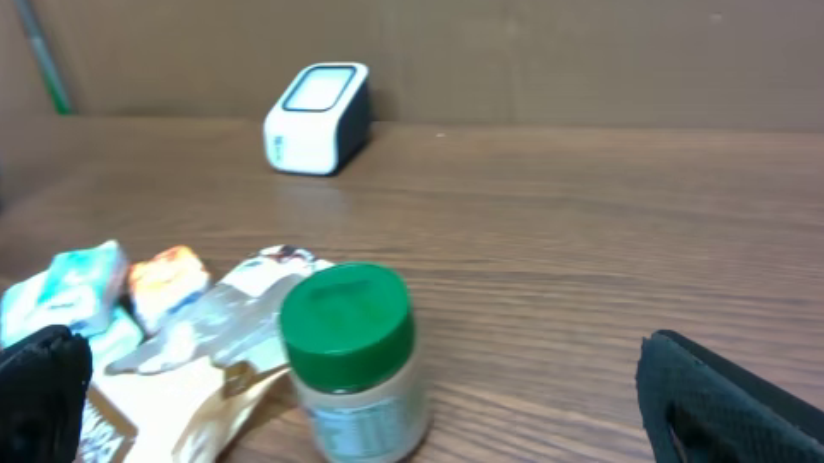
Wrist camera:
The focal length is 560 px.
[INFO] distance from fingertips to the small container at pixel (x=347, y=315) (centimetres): 18
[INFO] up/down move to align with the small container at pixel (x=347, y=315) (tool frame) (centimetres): down 11
